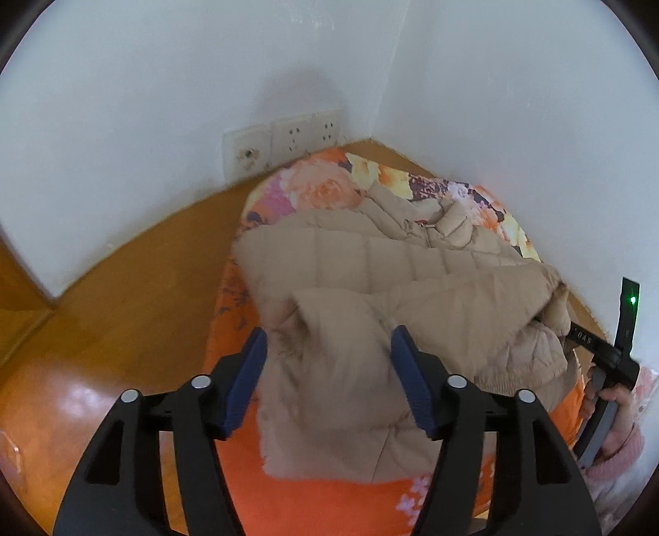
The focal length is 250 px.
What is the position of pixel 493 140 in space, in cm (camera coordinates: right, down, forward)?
(35.0, -27.2, 39.9)

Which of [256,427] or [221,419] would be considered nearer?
[221,419]

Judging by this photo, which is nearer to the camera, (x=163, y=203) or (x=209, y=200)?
(x=163, y=203)

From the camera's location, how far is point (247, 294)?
0.245m

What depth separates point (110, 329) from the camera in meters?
0.195

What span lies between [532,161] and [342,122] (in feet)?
1.362

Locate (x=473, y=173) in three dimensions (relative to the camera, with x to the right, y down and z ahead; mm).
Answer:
(330, -217, 472)

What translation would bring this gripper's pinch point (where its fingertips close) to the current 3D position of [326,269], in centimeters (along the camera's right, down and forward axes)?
(0.1, -3.5, 7.8)

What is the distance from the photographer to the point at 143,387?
17.5 centimetres

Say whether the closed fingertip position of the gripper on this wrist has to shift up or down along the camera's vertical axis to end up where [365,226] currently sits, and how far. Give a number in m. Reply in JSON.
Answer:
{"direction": "up", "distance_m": 0.089}

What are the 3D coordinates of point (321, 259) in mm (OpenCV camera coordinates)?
(-4, -9, 212)

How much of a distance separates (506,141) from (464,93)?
13.3cm

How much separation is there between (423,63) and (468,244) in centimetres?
41.2

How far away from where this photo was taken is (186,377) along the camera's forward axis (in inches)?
7.68

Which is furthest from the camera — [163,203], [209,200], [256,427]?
[209,200]

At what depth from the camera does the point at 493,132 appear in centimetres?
39.0

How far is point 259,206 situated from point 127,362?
24.3 cm

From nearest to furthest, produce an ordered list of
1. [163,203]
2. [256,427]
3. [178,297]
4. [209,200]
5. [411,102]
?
1. [256,427]
2. [178,297]
3. [163,203]
4. [209,200]
5. [411,102]

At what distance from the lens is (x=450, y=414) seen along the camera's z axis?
0.062 meters

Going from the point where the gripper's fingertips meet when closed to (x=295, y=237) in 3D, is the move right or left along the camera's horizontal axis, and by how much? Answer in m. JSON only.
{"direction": "left", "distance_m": 0.026}

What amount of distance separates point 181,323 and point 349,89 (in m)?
0.485

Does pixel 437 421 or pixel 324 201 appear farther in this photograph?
pixel 324 201

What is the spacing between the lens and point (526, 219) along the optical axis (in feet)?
1.426

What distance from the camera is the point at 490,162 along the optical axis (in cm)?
43.2

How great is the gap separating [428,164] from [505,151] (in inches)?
7.71

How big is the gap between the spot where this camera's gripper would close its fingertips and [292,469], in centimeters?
11.1

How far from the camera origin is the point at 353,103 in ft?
1.470
